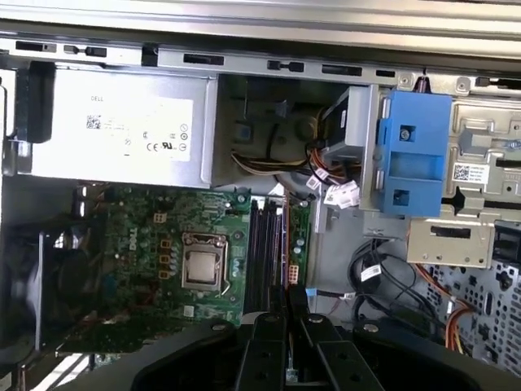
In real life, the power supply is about 10.7 cm long.
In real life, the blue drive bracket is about 8.2 cm long.
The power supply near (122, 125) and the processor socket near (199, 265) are 19.6 cm apart.
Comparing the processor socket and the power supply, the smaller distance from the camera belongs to the power supply.
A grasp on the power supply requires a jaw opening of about 7.6 cm.
